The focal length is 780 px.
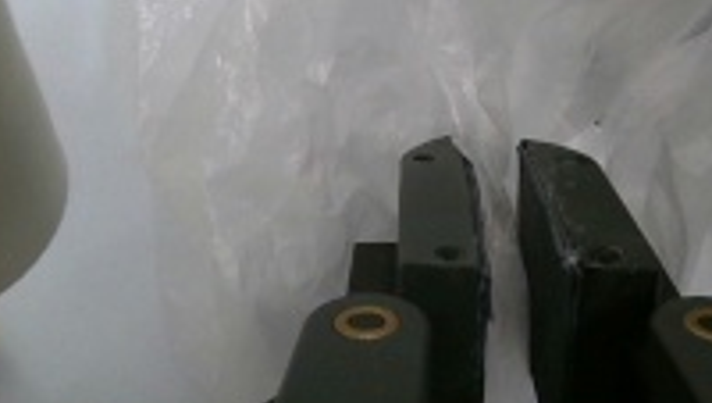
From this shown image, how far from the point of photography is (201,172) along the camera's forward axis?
108 mm

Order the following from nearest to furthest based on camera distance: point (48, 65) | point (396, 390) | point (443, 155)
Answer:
point (396, 390) → point (443, 155) → point (48, 65)

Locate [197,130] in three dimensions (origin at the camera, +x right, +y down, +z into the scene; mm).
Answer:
(-22, -10, 112)

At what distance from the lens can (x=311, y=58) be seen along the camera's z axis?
119 millimetres

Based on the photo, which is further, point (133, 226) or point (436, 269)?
point (133, 226)

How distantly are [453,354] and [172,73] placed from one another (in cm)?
6.5

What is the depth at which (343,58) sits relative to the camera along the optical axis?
0.388ft

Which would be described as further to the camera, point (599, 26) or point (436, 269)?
point (599, 26)

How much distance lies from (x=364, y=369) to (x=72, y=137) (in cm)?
6.9

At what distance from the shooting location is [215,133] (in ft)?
0.365

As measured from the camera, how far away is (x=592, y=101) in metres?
0.114

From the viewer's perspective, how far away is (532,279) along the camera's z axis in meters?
0.088

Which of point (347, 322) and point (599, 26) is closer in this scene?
point (347, 322)

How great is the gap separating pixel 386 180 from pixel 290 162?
1.4cm

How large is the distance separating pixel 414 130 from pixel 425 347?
4.8 centimetres

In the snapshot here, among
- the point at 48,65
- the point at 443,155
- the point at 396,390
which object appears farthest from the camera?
the point at 48,65

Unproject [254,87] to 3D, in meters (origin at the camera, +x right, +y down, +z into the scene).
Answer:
(-0.015, -0.017, 0.116)

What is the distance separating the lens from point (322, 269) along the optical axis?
101mm

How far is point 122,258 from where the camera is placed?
4.15 inches

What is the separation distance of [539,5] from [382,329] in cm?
7.3

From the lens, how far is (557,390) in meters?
0.077

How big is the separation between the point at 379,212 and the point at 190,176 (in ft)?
0.086

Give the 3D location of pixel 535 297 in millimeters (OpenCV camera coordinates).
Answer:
(20, 11, 86)
